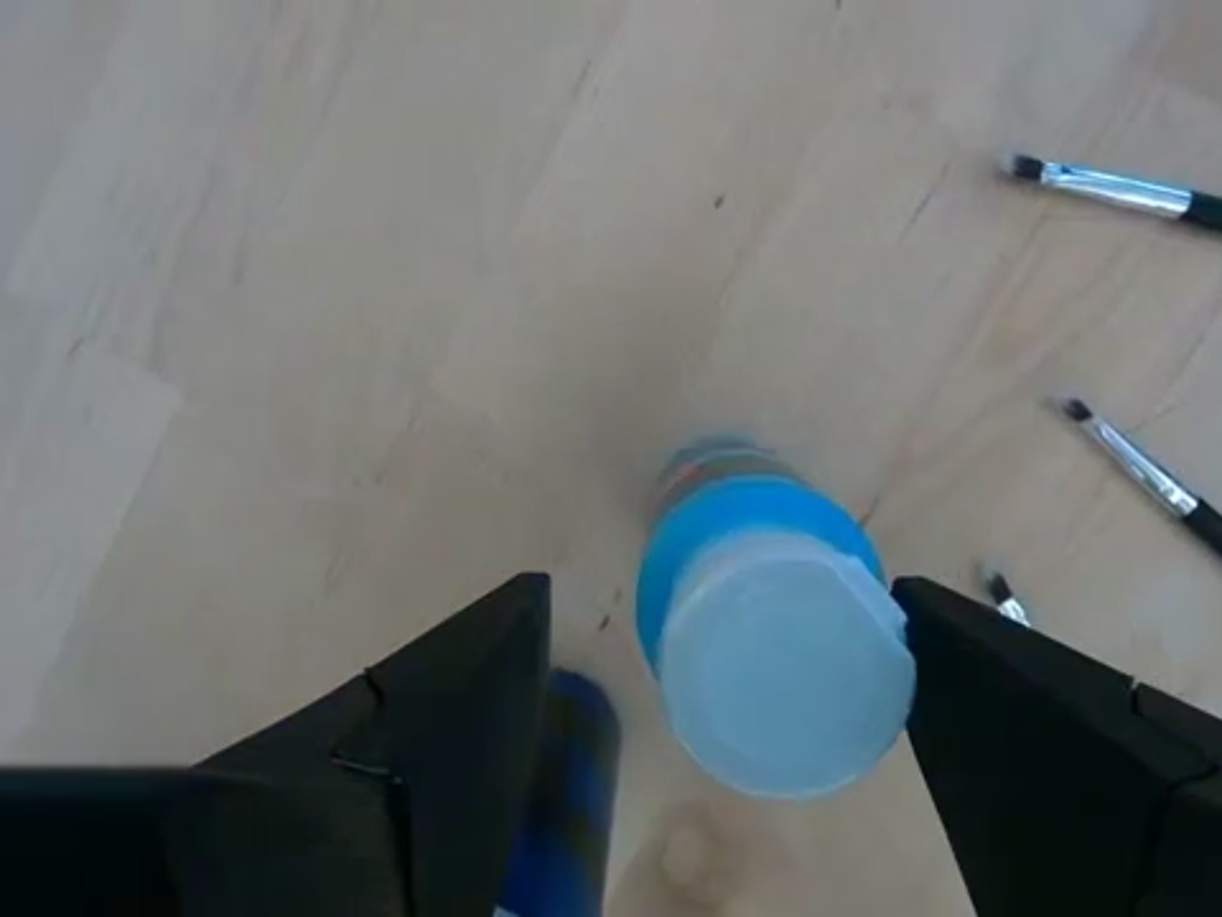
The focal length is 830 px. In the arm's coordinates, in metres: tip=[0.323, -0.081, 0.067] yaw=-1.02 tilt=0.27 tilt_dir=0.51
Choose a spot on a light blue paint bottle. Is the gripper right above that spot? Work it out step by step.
Light blue paint bottle: at (767, 648)
Spot straight below the gripper: (717, 610)
Gap right in the image ≈ 0.004 m
Gap up in the image ≈ 0.002 m
Image right, in the arm's axes = (cos(yaw), sin(yaw)) = (cos(-1.02), sin(-1.02)) = (0.523, -0.852)
Image up, in the arm's axes = (-sin(yaw), cos(yaw)) = (0.852, 0.523)
Move = gap right * image right + gap up * image up = 0.004 * (0.523, -0.852) + 0.002 * (0.852, 0.523) = (0.004, -0.002) m
Target = tip + move = (0.323, -0.081) + (0.004, -0.002) = (0.327, -0.083) m
Distance to move = sqrt(0.004^2 + (-0.002)^2) = 0.004 m
Lined up (within 0.02 m)? 0.004 < 0.02, so yes
